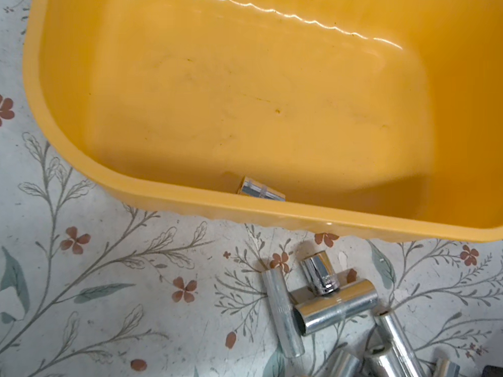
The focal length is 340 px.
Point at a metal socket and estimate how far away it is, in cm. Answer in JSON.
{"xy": [329, 309], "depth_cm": 18.5}
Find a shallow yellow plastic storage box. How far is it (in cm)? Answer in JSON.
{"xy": [322, 63], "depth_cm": 22.5}
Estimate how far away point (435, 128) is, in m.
0.234
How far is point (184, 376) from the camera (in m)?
0.177
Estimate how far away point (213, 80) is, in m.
0.206
